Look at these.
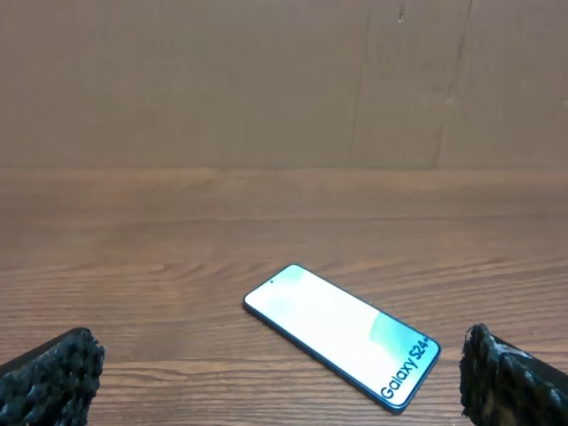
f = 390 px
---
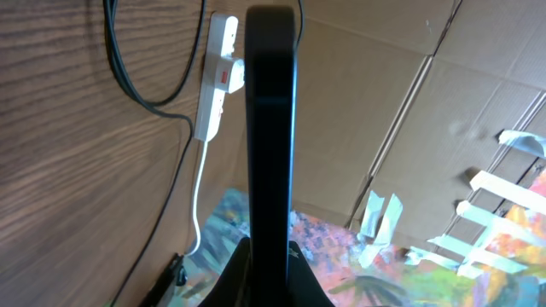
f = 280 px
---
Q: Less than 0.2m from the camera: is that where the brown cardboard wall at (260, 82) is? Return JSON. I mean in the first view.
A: {"estimate": false}
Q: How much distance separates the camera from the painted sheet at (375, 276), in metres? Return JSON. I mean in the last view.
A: {"estimate_m": 1.048}
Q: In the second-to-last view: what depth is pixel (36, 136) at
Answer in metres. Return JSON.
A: {"estimate_m": 0.582}
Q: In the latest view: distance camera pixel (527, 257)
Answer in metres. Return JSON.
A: {"estimate_m": 0.888}
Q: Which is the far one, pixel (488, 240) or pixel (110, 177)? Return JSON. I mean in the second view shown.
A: {"estimate": "pixel (488, 240)"}
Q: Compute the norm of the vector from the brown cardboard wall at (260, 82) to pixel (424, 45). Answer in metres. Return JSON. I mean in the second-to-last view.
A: {"estimate_m": 0.244}
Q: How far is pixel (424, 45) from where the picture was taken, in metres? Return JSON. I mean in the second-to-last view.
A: {"estimate_m": 0.556}
